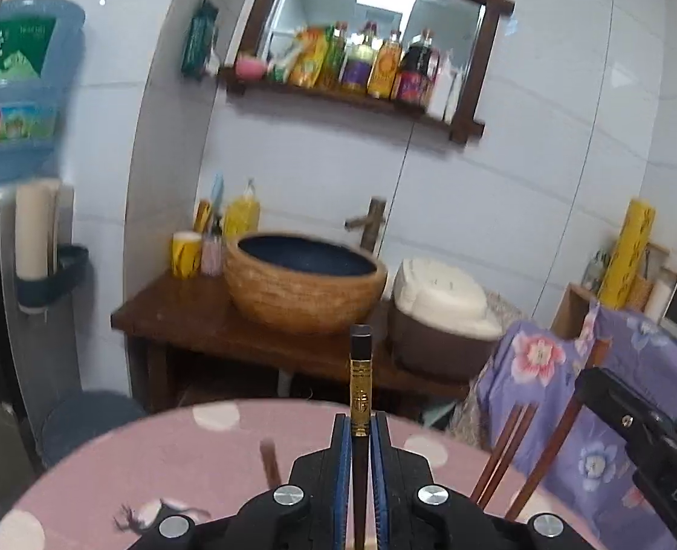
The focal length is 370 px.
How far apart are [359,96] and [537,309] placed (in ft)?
3.025

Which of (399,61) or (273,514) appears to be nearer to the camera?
(273,514)

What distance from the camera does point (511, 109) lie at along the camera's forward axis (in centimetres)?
98.9

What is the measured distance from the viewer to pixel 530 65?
936 millimetres

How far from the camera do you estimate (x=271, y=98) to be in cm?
100.3

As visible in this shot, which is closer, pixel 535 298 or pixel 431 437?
pixel 431 437

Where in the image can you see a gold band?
(359, 382)

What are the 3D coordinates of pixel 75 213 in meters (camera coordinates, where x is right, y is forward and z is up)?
(-0.602, 0.691, 0.166)

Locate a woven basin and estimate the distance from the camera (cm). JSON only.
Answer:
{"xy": [305, 281], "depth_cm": 70.5}

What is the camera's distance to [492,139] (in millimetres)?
1023

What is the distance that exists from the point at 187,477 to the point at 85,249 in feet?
1.878

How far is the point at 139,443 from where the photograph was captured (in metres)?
0.395

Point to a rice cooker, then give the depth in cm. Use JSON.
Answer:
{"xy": [444, 310], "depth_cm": 66.1}

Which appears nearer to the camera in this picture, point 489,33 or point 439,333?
point 439,333

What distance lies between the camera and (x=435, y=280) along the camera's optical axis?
73.1 centimetres

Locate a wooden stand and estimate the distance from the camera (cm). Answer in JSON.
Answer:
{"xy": [215, 329], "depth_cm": 73.5}

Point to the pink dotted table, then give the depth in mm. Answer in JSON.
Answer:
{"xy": [76, 535], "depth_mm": 239}

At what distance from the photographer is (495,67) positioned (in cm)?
94.9

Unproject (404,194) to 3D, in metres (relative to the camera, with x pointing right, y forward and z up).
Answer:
(0.194, 1.083, 0.245)

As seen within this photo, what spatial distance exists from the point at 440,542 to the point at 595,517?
974 millimetres

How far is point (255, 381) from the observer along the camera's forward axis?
994 mm

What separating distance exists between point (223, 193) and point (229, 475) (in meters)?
0.874
